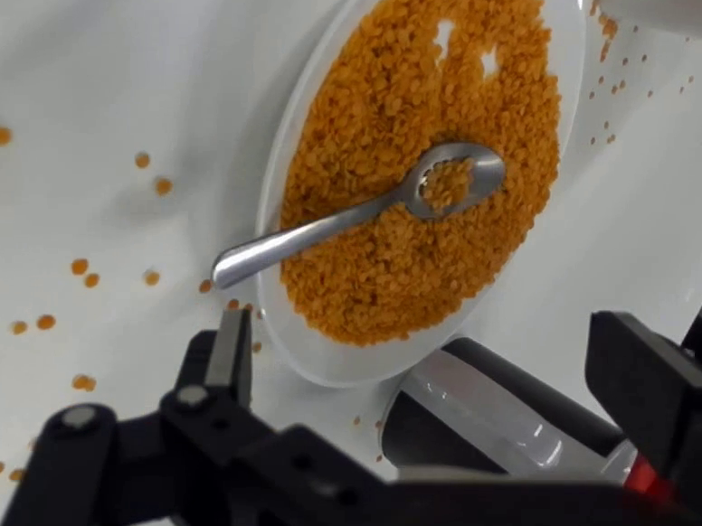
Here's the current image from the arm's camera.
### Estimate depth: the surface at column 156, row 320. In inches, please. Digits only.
7.6

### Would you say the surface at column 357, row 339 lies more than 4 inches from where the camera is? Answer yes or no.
Yes.

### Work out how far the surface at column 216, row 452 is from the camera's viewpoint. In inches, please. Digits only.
3.8

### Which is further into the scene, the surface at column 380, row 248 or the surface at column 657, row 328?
surface at column 657, row 328

